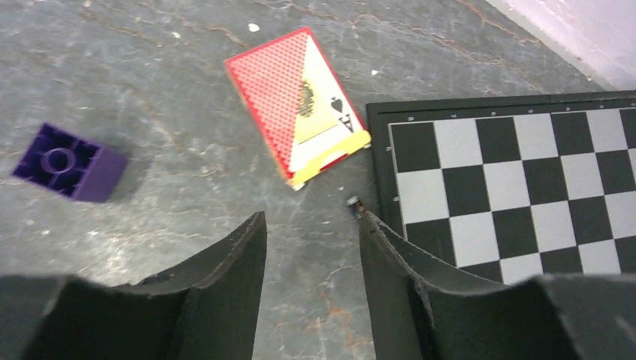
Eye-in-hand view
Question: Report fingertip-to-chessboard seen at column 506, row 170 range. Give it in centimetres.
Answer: 17.8 cm.

